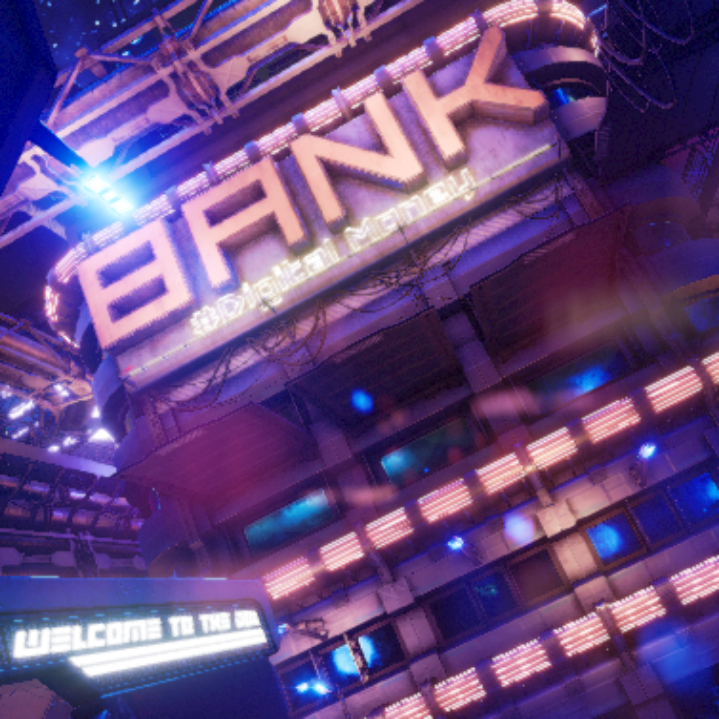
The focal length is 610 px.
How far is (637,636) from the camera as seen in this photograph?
14.4 meters

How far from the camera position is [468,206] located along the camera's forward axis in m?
19.0

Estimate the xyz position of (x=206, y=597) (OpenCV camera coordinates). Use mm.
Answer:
(-1506, 2403, 6007)

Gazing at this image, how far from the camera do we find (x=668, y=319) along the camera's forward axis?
16.8 metres

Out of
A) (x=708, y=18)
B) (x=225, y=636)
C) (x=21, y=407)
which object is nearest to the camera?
(x=225, y=636)

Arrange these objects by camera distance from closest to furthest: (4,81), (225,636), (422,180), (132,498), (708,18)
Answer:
1. (4,81)
2. (225,636)
3. (708,18)
4. (422,180)
5. (132,498)

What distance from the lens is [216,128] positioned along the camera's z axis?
27.4 meters

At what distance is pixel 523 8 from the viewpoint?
70.6 ft

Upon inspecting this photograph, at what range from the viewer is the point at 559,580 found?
16.0 meters

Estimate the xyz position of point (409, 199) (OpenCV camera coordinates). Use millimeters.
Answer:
(1655, -4759, 19732)

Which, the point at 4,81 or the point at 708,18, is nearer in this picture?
the point at 4,81

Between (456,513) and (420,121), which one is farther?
(420,121)

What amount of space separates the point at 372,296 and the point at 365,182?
11.8 ft

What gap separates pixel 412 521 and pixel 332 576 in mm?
2928

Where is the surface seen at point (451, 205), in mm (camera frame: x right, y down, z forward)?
(2881, -4513, 19195)

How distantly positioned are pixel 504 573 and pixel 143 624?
43.6 ft

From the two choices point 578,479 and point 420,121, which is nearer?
point 578,479

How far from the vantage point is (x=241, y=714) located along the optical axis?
17.7 ft

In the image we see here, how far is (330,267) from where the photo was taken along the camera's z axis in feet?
62.9

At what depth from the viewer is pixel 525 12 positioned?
70.8 feet

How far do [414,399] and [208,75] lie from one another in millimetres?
12244

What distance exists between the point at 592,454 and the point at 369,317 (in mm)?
8177

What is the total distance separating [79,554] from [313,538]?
51.4 feet
